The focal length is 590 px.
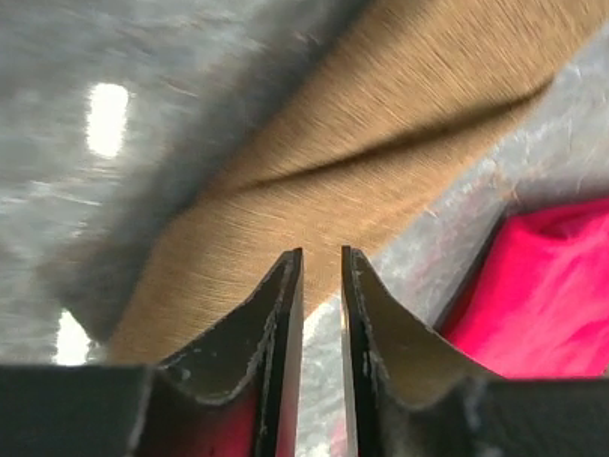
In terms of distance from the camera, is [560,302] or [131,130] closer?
[131,130]

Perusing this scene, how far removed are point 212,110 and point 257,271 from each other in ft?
0.166

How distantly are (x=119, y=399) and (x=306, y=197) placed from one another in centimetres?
14.0

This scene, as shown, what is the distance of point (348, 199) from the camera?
0.180m

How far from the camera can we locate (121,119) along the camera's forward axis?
15.5 cm

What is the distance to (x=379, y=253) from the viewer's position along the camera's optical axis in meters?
0.266

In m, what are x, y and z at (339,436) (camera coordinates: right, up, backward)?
(0.022, -0.133, -0.386)

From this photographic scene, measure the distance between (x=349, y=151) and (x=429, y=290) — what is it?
0.538 feet

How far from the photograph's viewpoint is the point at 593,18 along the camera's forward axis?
0.184 metres

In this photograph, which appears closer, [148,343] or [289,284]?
[289,284]

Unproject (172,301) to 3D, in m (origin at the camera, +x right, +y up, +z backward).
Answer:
(-0.039, -0.021, -0.177)

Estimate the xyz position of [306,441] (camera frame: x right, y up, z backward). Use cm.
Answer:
(0.1, -12.7, -36.3)

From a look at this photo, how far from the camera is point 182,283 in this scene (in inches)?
6.91

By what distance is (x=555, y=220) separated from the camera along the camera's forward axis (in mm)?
313

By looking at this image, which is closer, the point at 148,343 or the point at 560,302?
the point at 148,343

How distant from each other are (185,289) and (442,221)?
14.3 centimetres

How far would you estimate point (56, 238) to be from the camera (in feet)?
0.560

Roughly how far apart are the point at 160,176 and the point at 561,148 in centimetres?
20.8

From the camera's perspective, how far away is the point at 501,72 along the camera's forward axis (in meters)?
0.180

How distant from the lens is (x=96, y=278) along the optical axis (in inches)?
7.46

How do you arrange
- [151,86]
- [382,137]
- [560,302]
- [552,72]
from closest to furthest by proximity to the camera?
[151,86] < [382,137] < [552,72] < [560,302]

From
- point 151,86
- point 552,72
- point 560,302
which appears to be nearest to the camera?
point 151,86

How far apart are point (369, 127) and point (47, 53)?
8.5 cm
